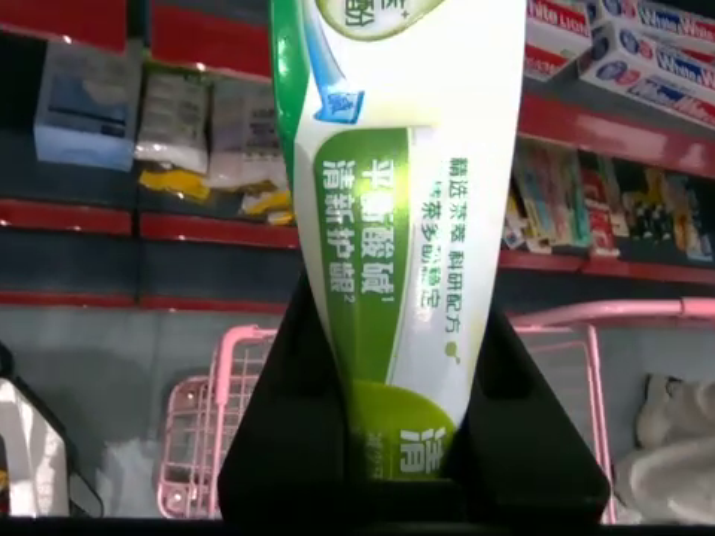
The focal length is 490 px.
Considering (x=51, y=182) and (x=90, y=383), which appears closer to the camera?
(x=51, y=182)

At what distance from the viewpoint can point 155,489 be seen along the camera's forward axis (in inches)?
41.73

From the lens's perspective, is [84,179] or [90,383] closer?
[84,179]

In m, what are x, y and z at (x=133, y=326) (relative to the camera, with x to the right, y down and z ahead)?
(-0.516, 0.137, 1.096)

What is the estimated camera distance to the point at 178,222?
721mm

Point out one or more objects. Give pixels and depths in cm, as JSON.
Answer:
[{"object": "pink cart", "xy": [630, 310], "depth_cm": 57.0}]

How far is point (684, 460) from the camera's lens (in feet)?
5.226

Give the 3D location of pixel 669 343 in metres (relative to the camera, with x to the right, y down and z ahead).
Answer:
(1.081, 0.263, 1.713)

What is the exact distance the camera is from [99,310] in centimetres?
107.7

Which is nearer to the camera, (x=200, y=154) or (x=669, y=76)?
(x=669, y=76)

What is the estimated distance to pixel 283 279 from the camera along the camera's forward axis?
1153 millimetres

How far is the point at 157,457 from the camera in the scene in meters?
1.072

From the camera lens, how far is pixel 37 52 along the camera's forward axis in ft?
2.231

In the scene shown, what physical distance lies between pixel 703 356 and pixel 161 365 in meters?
1.812

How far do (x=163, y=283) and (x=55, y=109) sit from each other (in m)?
0.486

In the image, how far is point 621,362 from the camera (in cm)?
162.4

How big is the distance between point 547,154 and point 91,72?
834 millimetres

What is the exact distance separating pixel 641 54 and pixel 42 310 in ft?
3.791
